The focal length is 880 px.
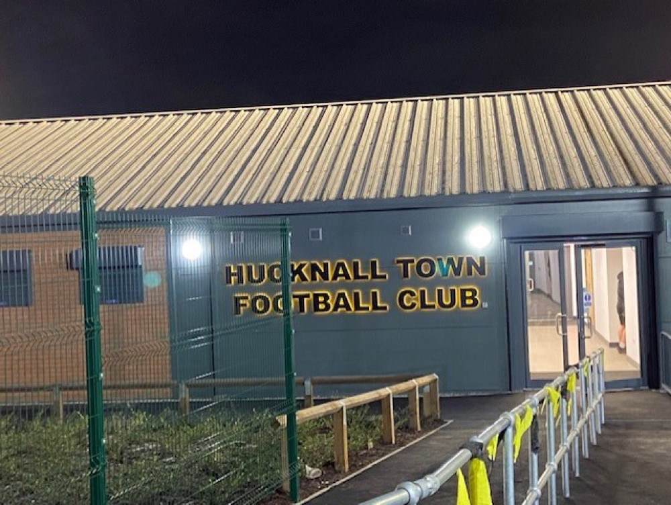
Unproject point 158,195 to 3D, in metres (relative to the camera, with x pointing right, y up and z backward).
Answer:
(-3.29, 1.05, -16.25)

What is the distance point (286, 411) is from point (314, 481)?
1203 millimetres

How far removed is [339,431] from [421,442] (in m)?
1.88

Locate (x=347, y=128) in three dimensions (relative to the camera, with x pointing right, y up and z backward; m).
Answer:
(0.28, 2.82, -19.97)

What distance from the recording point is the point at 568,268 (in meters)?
14.9

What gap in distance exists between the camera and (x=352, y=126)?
20.1m

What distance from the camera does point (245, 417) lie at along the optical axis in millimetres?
8367

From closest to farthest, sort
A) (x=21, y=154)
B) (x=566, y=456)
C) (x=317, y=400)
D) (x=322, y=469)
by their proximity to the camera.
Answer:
1. (x=566, y=456)
2. (x=322, y=469)
3. (x=317, y=400)
4. (x=21, y=154)

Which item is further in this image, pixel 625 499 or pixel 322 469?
pixel 322 469

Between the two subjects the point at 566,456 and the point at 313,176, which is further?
the point at 313,176

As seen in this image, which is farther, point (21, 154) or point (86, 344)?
point (21, 154)

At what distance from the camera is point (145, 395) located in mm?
8359

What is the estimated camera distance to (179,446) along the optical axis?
6973 mm

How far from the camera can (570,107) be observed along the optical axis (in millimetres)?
20250

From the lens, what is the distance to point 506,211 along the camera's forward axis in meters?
14.7

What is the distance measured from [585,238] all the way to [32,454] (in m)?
10.4

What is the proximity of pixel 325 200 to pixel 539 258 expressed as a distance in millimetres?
3778

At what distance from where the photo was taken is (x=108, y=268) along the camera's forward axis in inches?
272

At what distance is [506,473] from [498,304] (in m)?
10.3

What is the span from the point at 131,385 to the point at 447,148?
12.1 m

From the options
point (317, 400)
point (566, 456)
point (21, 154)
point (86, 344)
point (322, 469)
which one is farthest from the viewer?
point (21, 154)

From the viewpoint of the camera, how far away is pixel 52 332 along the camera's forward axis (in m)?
5.02

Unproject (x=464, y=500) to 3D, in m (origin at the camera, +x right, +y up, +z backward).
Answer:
(0.48, -0.93, -3.27)
